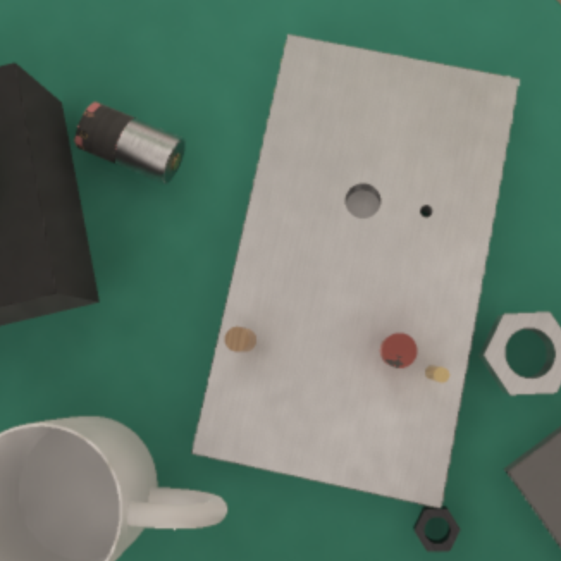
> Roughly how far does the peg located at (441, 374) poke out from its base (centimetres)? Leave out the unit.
5.1
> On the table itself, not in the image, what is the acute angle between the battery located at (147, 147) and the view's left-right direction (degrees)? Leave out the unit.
23
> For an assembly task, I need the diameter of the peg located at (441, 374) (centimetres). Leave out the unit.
0.7
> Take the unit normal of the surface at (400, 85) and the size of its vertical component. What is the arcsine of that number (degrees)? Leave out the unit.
90
